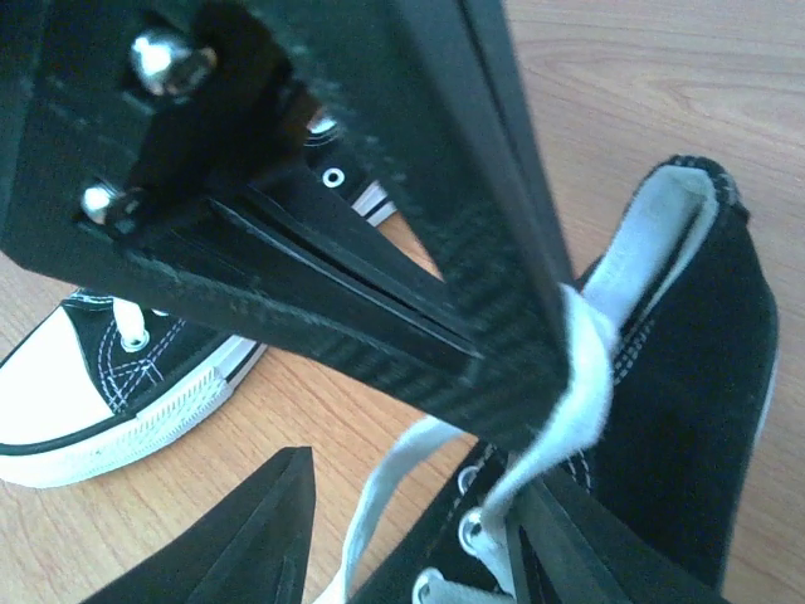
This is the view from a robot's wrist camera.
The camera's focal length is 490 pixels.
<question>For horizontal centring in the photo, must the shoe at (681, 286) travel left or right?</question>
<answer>Left.</answer>
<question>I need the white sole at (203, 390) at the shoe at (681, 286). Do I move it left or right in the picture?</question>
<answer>Right.</answer>
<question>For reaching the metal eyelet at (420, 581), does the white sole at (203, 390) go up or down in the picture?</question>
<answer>Down.</answer>
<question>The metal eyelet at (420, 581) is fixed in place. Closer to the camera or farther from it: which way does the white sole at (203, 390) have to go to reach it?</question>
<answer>Closer.</answer>
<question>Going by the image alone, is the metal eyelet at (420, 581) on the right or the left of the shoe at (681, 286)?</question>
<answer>Left.</answer>
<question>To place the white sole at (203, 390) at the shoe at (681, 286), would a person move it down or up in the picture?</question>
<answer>Up.</answer>
